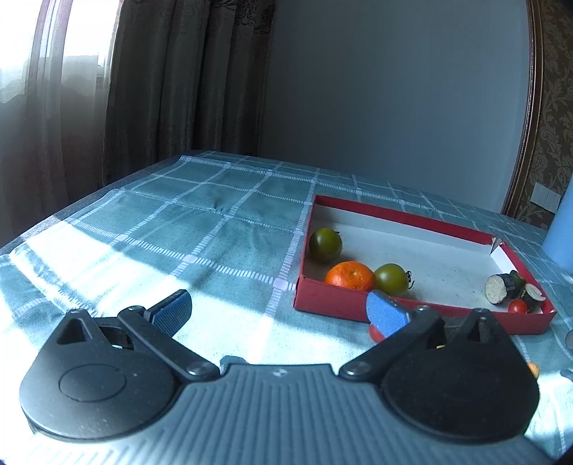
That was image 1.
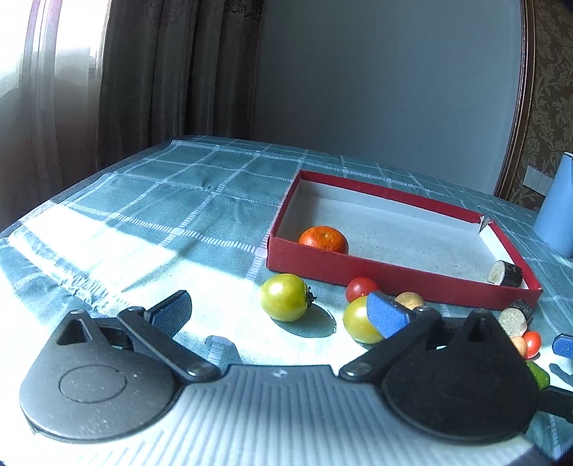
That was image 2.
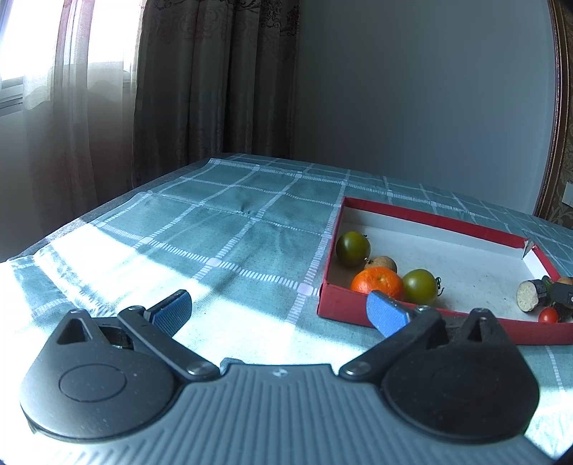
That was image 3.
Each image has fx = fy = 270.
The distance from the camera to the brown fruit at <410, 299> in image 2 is 17.9 centimeters.
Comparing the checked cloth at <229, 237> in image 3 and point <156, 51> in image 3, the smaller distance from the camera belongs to the checked cloth at <229, 237> in image 3.
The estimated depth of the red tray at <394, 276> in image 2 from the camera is 20.2 centimeters.
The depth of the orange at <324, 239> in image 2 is 22.1 centimeters.
